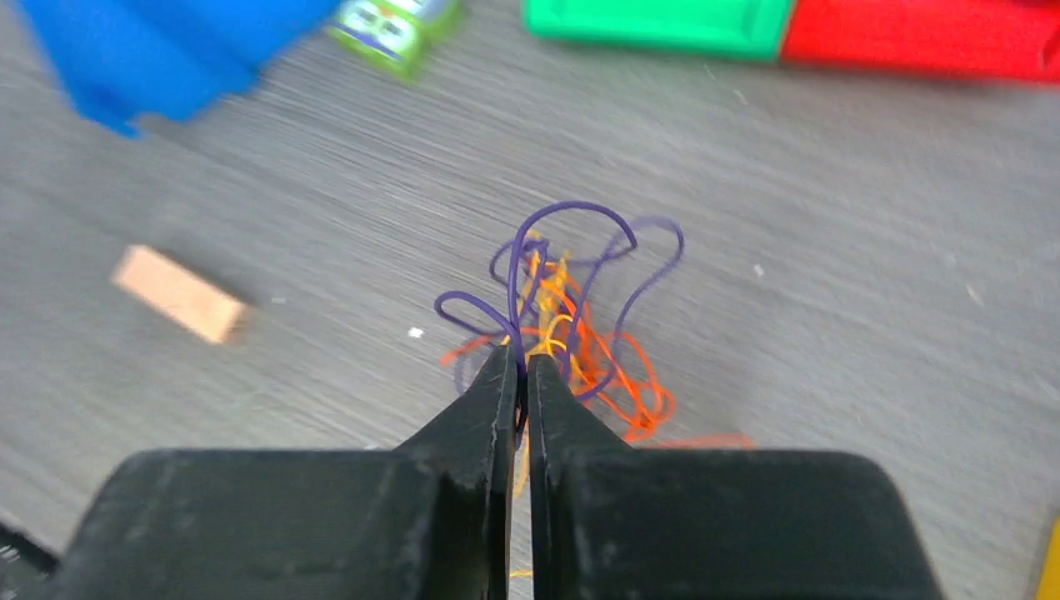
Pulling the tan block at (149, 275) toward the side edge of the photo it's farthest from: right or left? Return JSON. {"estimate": "right"}
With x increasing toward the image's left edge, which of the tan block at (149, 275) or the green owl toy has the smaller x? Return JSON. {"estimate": "the green owl toy"}
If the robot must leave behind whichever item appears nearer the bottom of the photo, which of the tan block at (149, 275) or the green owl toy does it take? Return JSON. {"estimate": "the green owl toy"}
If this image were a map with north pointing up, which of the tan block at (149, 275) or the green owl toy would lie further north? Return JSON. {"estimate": "the green owl toy"}
